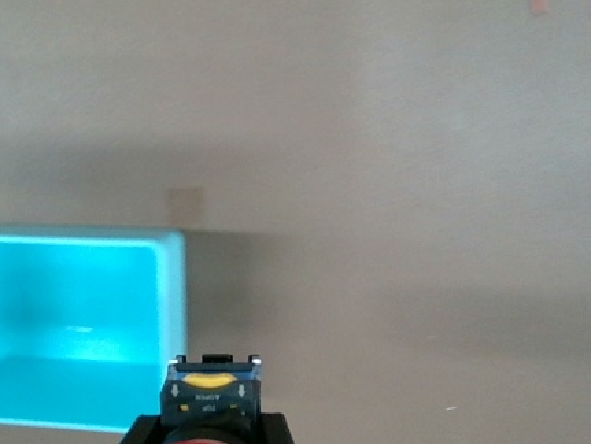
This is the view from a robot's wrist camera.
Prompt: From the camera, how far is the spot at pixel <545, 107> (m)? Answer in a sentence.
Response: The depth at the spot at pixel <545, 107> is 0.316 m.

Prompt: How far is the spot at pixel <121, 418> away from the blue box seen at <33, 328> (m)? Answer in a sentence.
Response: Going straight from the spot at pixel <121, 418> to the blue box seen at <33, 328> covers 0.105 m.

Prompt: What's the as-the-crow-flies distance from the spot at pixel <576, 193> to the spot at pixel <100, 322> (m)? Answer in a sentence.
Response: Measured in 3D, the distance from the spot at pixel <576, 193> to the spot at pixel <100, 322> is 0.304 m.

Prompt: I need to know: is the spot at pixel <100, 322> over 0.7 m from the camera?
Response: No

